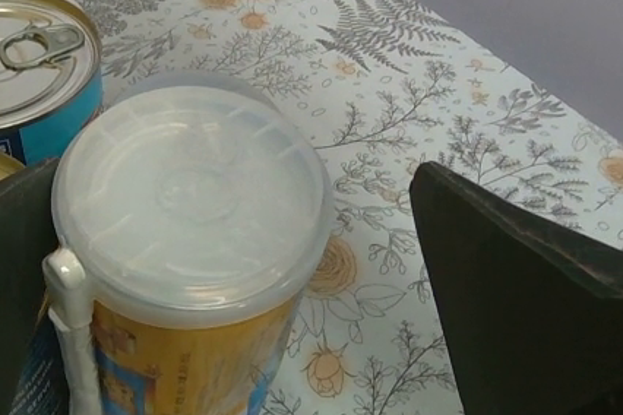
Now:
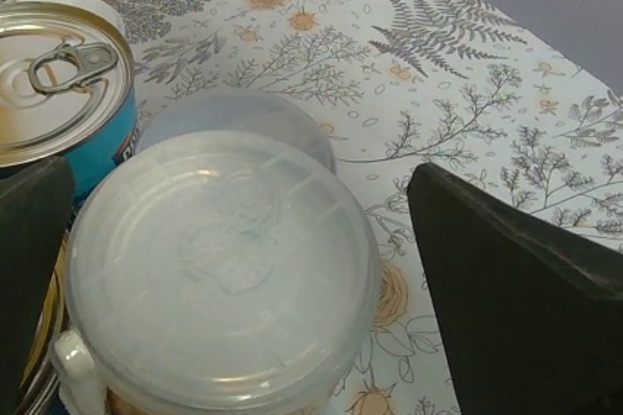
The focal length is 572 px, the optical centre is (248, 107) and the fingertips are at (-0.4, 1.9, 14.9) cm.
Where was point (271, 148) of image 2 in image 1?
[234, 101]
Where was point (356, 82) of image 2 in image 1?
[304, 76]
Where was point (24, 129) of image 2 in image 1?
out of view
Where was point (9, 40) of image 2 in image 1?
out of view
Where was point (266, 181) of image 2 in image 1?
[231, 131]
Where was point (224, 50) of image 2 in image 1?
[179, 46]
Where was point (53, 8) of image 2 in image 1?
out of view
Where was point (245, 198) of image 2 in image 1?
[212, 146]
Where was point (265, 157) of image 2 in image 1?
[229, 109]
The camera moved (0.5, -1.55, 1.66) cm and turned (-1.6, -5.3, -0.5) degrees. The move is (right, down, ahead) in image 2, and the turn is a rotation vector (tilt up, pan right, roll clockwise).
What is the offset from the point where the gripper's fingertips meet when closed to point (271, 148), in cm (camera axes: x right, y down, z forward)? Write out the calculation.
In image 1: (234, 101)
Lens distortion: small
Without the rotation = (234, 101) rotated by (1.6, 5.3, 0.5) degrees = (287, 85)
Shift in y = 85 - 148 = -63 px
Pixels from centre = 85 - 107 = -22 px
Depth = (focal length * move down - pixels from centre * move ahead) / shift = (572 * (-1.55) - (-22) * 1.66) / (-63) = (-886.6 - (-36.52)) / (-63) = -850.08 / (-63) = 13.5 cm
Right of the camera = (x - centre x) * depth / focal length = (271 - 248) * 13.5 / 572 = 0.5 cm
Down from the camera = (y - centre y) * depth / focal length = (148 - 107) * 13.5 / 572 = 1.0 cm
Offset = (right, down, depth) - fingertips = (0.5, 1.0, 13.5) - (-0.4, 1.9, 14.9) = (0.9, -0.9, -1.4) cm
Would the fingertips close on that exact spot? maybe
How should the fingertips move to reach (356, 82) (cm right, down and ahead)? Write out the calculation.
In image 1: (304, 76)
Lens distortion: small
Without the rotation = (304, 76) rotated by (1.6, 5.3, 0.5) degrees = (359, 60)
Shift in y = 60 - 82 = -22 px
Pixels from centre = 60 - 107 = -47 px
Depth = (focal length * move down - pixels from centre * move ahead) / shift = (572 * (-1.55) - (-47) * 1.66) / (-22) = (-886.6 - (-78.02)) / (-22) = -808.58 / (-22) = 36.8 cm
Right of the camera = (x - centre x) * depth / focal length = (356 - 248) * 36.8 / 572 = 6.9 cm
Down from the camera = (y - centre y) * depth / focal length = (82 - 107) * 36.8 / 572 = -1.6 cm
Offset = (right, down, depth) - fingertips = (6.9, -1.6, 36.8) - (-0.4, 1.9, 14.9) = (7.3, -3.5, 21.9) cm
Would the fingertips close on that exact spot? no
